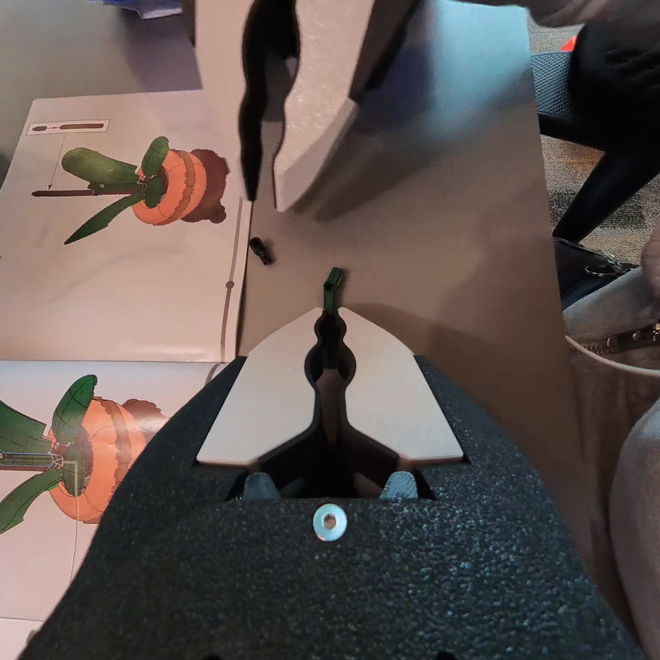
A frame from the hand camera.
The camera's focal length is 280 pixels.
Query: how about the small black pin at pixel [262, 250], is it farther than 12 inches from the camera
Result: no
Query: If you stretched a string from the small black pin at pixel [262, 250] straight to the open instruction booklet at pixel [125, 285], how long would it be? Roughly is fine.
Result: 3 inches
Query: Distance of the open instruction booklet at pixel [125, 285] from the lens? Roughly is fine.
Result: 7 inches
Query: What's the z-distance of point [111, 76] from the camera? Roughly is fine.
Result: 8 inches
Query: I want to know how far point [254, 354] is from the camera. Roughly is fine.
Result: 4 inches
Query: If I'm looking through this camera, how far away is point [209, 205]? Roughly is fine.
Result: 7 inches
Query: how far is point [111, 76] from point [382, 211] in real life
Roughly is fine.
Result: 9 inches
